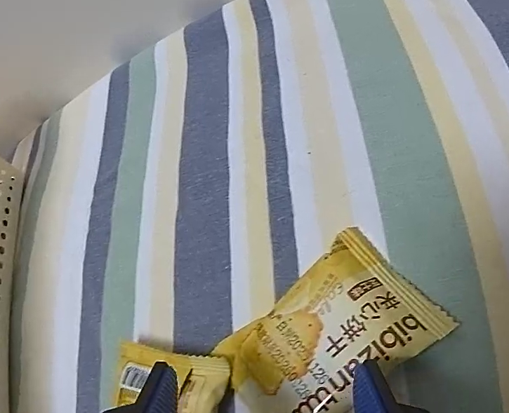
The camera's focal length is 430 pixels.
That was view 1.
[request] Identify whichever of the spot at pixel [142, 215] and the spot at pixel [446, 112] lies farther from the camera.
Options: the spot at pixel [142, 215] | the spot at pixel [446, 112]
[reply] the spot at pixel [142, 215]
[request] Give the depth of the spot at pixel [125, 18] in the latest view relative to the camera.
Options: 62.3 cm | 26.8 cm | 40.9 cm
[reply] 26.8 cm
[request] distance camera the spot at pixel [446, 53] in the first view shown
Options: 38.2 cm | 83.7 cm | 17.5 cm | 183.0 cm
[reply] 17.5 cm
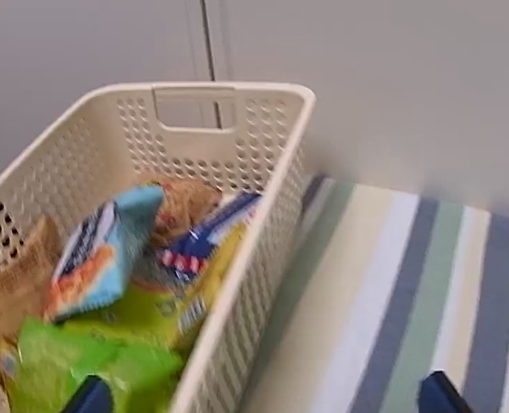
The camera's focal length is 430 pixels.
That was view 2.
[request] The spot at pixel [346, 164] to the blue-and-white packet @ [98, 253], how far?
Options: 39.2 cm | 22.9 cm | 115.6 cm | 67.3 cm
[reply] 22.9 cm
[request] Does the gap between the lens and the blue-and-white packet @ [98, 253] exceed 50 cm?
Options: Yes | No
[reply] No
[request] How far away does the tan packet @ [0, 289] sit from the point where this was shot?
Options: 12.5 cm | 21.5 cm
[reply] 21.5 cm
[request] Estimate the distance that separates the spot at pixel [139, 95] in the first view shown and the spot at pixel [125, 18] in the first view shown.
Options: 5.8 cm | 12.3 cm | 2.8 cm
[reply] 5.8 cm
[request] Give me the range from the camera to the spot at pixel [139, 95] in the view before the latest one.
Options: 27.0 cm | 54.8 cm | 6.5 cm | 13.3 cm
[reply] 27.0 cm
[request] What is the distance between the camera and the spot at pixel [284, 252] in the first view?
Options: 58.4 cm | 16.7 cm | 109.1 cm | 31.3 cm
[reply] 16.7 cm
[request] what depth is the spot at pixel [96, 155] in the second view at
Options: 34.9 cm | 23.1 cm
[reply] 34.9 cm
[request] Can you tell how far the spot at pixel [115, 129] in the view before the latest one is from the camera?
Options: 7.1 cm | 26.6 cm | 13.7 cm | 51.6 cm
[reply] 26.6 cm
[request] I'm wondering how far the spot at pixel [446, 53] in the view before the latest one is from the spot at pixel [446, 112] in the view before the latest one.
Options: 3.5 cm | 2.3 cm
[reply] 3.5 cm
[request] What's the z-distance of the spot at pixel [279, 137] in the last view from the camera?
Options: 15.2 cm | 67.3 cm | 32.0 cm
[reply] 32.0 cm
